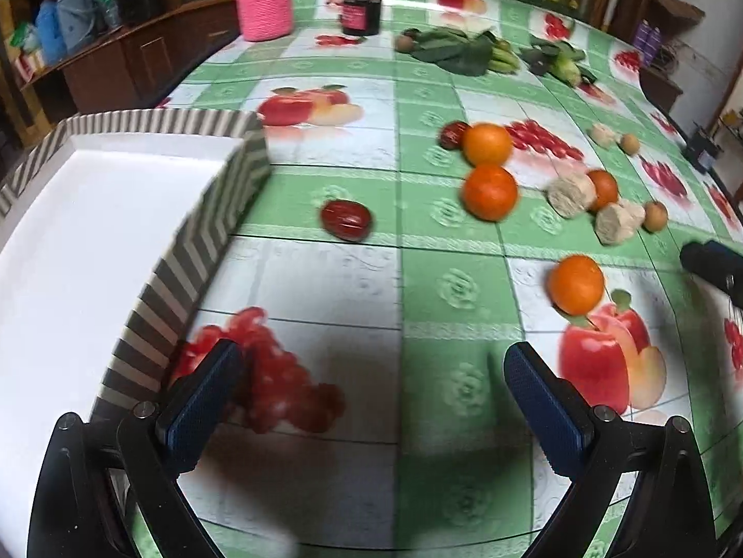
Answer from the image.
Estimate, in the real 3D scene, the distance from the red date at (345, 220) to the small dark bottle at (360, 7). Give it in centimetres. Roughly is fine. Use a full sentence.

The segment joining the red date and the small dark bottle has a length of 37 centimeters.

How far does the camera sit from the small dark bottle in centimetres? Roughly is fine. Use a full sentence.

The distance from the camera to the small dark bottle is 33 centimeters.

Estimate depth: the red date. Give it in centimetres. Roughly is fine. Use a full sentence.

The camera sees the red date at a depth of 15 centimeters.

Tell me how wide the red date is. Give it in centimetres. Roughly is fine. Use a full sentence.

The real width of the red date is roughly 3 centimeters.

